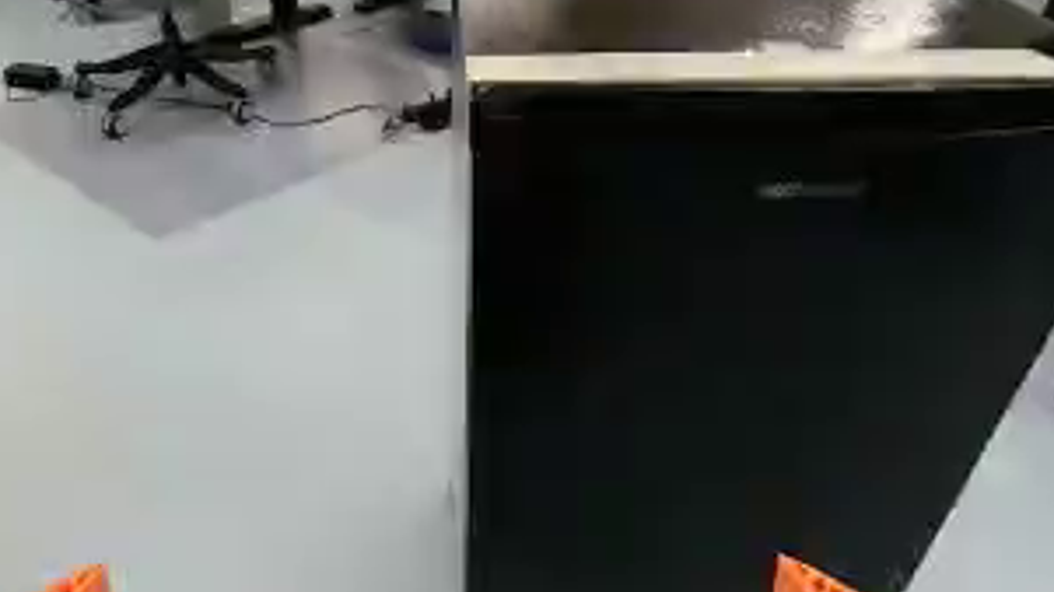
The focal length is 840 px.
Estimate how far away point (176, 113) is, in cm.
255.8
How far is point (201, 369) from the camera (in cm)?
158.2
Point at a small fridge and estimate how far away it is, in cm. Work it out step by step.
Pixel: (765, 369)
Opposite edges: (468, 339), (1050, 335)
Size in pixels = √((1050 - 468)² + (339 - 335)²) = 582 px
True size ≈ 45.9 cm
Distance = focal length × true size / size in pixels = 840 × 45.9 / 582 = 66.2 cm
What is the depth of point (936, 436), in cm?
72.3
